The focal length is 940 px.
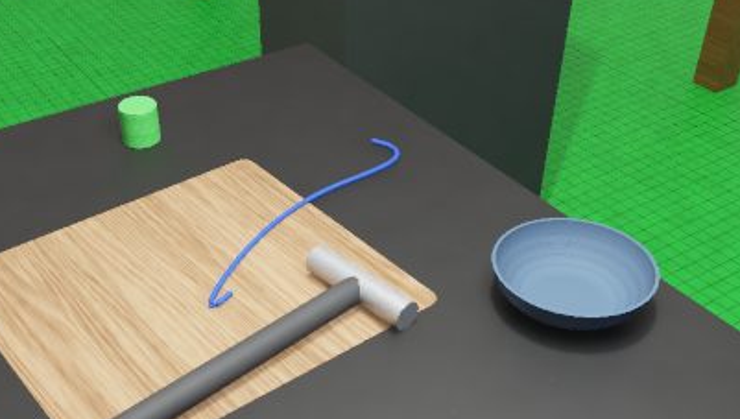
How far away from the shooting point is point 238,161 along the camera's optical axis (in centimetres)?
100.1

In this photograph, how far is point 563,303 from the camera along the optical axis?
812mm

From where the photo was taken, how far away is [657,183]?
108.29 inches

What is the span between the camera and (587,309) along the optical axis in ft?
2.648

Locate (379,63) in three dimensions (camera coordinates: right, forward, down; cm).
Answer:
(1.6, 186.1, -27.9)

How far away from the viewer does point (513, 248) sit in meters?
0.844

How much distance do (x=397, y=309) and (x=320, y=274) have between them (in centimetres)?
8.8

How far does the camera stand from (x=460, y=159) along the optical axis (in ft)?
3.325

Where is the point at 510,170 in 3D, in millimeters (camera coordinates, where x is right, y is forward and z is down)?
(328, 2260, -88)

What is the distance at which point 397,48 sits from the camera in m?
1.871

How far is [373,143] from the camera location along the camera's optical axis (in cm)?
103.5
